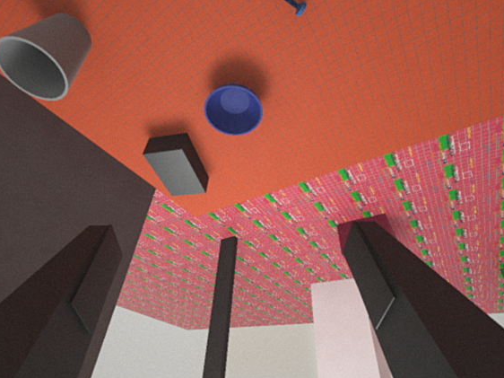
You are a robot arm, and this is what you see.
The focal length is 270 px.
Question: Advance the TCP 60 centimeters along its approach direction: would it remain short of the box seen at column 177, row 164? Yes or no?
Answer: no

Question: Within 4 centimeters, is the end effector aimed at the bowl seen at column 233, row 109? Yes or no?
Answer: no

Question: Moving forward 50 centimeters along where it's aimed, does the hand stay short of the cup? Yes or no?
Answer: no

